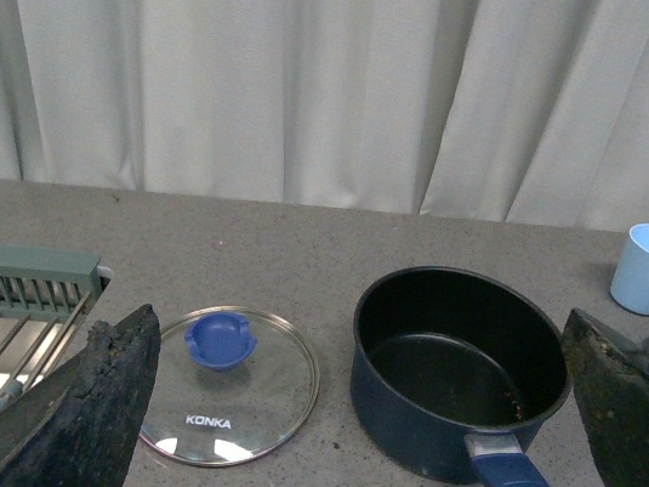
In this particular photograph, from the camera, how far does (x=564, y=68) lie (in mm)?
588

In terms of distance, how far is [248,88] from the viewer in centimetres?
60.6

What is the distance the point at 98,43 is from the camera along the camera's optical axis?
0.59m

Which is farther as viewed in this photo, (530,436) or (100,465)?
(530,436)

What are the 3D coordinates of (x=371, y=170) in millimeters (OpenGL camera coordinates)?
(65, 100, -669)

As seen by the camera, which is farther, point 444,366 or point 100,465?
point 444,366

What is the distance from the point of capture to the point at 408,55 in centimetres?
57.2

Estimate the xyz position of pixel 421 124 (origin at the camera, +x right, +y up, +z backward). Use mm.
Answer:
(125, 154, -625)

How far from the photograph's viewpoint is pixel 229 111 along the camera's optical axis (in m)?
0.63

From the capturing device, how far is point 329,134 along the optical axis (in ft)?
2.14

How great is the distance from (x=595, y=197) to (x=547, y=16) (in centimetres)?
26.8

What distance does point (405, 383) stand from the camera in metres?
0.45

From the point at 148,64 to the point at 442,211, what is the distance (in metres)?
0.45

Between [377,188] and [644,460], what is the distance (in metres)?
0.62

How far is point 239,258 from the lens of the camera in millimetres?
592

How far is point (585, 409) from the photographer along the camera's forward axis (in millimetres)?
92

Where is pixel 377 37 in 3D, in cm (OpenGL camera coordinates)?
(6.2, 24.2, -56.3)

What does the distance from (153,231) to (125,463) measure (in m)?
0.58

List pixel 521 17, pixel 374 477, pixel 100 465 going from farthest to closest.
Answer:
pixel 521 17 > pixel 374 477 > pixel 100 465

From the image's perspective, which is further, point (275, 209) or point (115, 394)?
point (275, 209)

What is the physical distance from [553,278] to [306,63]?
0.41 metres

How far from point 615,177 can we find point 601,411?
0.69 m

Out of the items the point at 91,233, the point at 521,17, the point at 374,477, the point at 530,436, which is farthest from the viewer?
the point at 91,233
